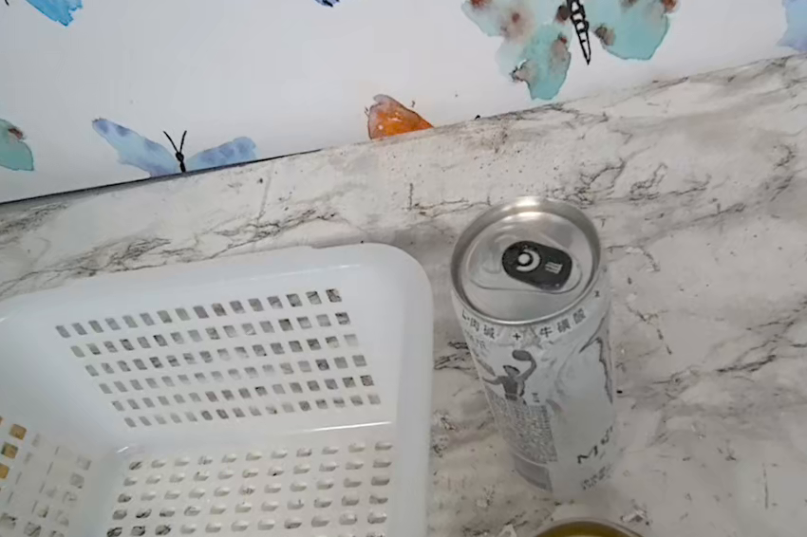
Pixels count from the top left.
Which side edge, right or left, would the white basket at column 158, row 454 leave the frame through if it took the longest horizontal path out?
Right.
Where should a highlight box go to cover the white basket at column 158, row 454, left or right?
Left.
